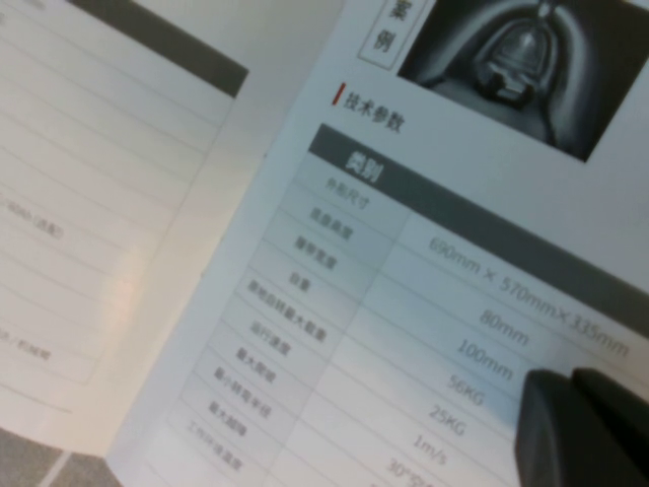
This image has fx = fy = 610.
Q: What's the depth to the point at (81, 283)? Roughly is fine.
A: Approx. 16 cm.
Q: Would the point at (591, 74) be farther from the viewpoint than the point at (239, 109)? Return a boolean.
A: False
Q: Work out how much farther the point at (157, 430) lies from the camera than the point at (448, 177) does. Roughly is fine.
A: Approx. 3 cm.
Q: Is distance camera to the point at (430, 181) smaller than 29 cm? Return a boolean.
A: True
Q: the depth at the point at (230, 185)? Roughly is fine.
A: Approx. 15 cm.
